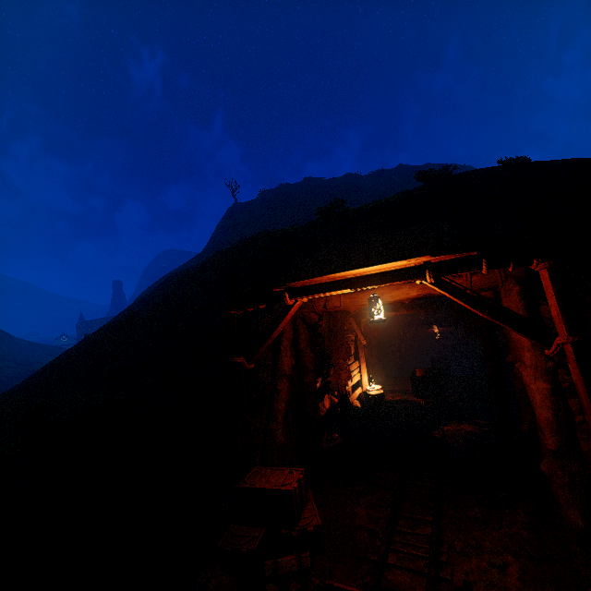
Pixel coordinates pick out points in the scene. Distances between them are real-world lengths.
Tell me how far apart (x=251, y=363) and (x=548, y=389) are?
4.80 m

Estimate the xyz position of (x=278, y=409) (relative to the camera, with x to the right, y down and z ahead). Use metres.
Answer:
(-0.37, 2.50, 6.48)

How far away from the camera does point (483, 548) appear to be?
4.52 meters

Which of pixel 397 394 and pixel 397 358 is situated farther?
pixel 397 358

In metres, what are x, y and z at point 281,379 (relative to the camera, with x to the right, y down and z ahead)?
(-0.33, 1.94, 6.79)

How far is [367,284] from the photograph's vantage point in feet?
14.2

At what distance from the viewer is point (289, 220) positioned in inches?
1314

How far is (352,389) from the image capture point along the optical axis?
12383 millimetres

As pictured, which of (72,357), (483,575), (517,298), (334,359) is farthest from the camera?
(72,357)

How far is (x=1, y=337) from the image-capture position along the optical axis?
5362 centimetres

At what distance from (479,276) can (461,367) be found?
3859 cm

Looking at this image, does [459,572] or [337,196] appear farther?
[337,196]

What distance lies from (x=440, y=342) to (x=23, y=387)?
25564mm

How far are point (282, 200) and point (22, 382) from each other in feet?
102

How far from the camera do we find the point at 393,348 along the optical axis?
1936 cm

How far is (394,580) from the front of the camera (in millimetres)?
4137

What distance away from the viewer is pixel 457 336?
24.3 m

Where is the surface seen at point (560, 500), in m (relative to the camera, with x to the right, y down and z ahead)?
(3.55, 2.74, 3.96)

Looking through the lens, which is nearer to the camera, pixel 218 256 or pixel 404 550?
pixel 404 550

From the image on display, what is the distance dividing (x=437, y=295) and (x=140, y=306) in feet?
52.9

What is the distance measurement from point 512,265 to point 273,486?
489 centimetres

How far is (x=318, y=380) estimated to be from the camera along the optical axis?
9.19 m

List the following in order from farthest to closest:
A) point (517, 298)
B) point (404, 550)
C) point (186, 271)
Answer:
point (186, 271), point (517, 298), point (404, 550)
